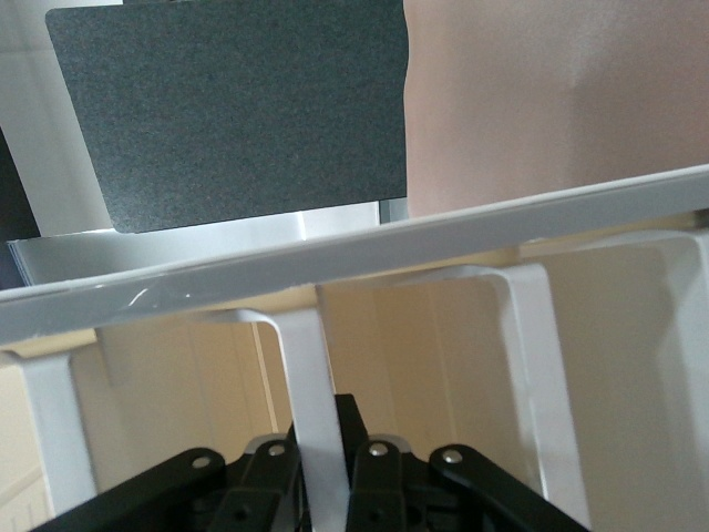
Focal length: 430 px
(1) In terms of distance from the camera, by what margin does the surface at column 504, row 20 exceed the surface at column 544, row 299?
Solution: ~166 mm
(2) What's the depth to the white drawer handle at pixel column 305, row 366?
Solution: ~119 mm
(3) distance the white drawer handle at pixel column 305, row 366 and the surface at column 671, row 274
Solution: ~131 mm
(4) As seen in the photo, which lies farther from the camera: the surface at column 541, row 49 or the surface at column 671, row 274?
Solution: The surface at column 541, row 49
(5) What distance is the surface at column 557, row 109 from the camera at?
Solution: ~246 mm
